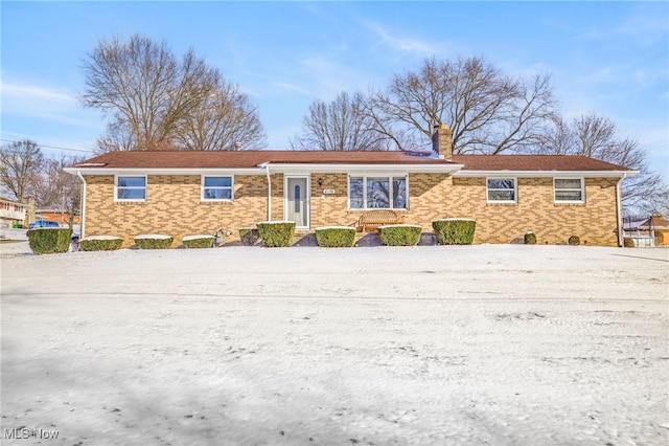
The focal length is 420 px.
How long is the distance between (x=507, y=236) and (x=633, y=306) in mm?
11788

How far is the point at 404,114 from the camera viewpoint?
33.9 metres

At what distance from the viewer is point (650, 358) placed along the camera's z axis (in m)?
3.74

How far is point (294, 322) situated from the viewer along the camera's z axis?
4867 mm

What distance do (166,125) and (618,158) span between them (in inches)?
1407

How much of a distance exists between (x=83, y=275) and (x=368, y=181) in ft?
35.7

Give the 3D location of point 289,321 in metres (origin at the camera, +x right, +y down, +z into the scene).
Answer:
(-0.53, 1.16, 4.91)

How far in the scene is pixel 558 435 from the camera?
2.43 metres

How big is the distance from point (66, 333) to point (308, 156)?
15.2 meters

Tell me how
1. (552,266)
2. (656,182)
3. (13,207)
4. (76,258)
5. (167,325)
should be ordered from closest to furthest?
(167,325) < (552,266) < (76,258) < (656,182) < (13,207)

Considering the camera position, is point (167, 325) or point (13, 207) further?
point (13, 207)

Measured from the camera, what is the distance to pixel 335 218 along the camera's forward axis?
16.4 m

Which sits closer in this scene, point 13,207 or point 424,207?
point 424,207

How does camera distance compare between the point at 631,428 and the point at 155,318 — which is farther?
the point at 155,318

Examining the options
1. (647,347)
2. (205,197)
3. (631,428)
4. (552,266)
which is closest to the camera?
(631,428)

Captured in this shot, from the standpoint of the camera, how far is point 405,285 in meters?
7.12

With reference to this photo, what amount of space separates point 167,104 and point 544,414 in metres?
33.0

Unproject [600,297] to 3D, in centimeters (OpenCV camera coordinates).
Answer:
(385, 108, 607)

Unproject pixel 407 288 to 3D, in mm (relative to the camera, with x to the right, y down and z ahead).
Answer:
(1188, 1069, 6863)

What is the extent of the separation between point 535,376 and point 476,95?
3235 centimetres

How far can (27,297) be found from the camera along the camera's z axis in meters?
6.45

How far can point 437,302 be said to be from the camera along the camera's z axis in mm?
5875

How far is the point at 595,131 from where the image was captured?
115ft
